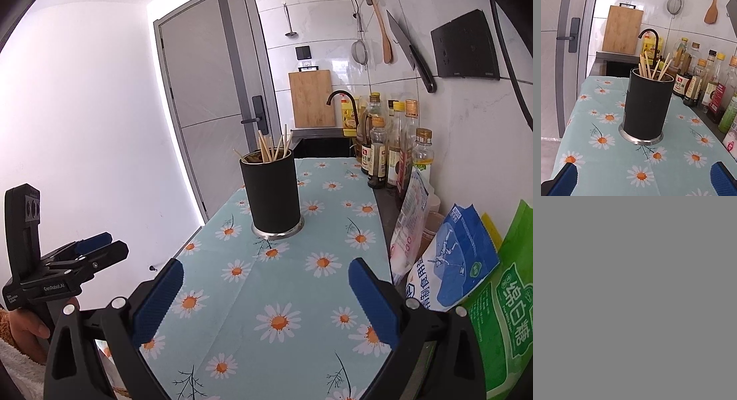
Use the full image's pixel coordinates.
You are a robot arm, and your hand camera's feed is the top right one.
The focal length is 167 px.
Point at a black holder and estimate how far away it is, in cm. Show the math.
Location: (647, 106)
Edges: (625, 103), (666, 112)
Size in pixels = √((666 - 625)² + (112 - 103)²) = 42 px
Physical size ≈ 9.9 cm
Depth = focal length × physical size / size in pixels = 167 × 9.9 / 42 = 39.4 cm
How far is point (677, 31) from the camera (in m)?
1.041
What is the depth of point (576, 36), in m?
1.070
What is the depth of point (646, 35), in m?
1.141
